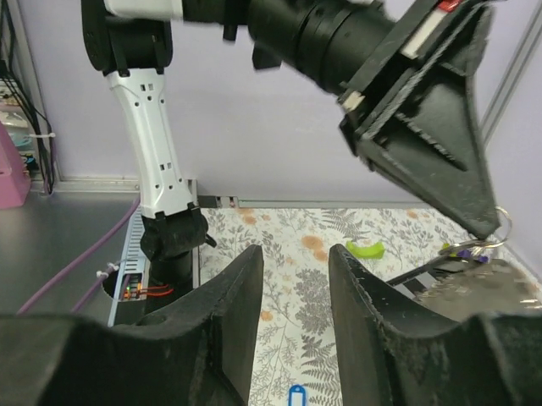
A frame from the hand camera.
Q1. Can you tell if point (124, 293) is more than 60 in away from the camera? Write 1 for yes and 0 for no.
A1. 0

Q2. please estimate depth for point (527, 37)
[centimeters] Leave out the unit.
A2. 77.9

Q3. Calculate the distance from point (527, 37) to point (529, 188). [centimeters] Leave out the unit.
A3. 33.9

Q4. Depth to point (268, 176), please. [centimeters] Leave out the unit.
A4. 89.7

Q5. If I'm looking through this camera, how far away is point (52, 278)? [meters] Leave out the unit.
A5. 0.592

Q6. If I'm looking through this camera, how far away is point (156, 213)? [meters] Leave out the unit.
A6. 0.511

